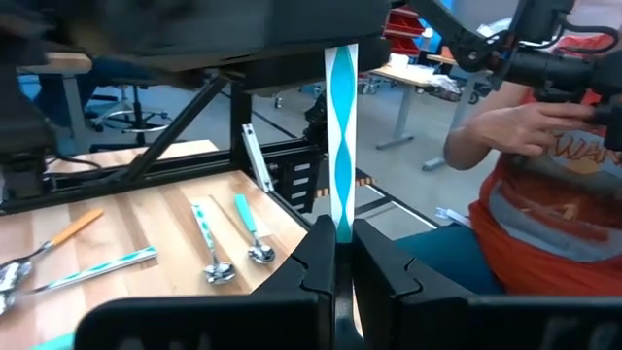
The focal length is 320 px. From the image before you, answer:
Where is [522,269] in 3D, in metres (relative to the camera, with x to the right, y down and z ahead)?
(0.412, 0.182, 0.618)

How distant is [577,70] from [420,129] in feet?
12.044

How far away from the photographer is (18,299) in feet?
1.157

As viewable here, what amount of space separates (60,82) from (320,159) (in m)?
1.528

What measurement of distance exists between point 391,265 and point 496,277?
0.729 meters

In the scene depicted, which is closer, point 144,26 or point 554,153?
point 144,26

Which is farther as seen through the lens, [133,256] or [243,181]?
[243,181]

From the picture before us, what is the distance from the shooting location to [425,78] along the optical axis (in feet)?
10.075

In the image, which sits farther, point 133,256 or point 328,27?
point 133,256

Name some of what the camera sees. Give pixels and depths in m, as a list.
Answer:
- striped handle (340, 226): 0.098 m
- pale blue striped spoon (340, 136): 0.097 m
- orange shirt (543, 185): 0.575 m

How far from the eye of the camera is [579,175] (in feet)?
1.754

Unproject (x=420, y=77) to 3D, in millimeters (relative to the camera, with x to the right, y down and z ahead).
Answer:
(1047, -995, 3098)

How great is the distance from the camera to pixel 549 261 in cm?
59.5

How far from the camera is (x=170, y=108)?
9.279 feet

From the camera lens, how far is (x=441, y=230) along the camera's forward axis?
0.767 m

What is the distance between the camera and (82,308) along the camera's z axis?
1.163 ft

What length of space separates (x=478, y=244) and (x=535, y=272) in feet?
0.395

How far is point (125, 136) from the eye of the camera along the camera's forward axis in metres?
2.221
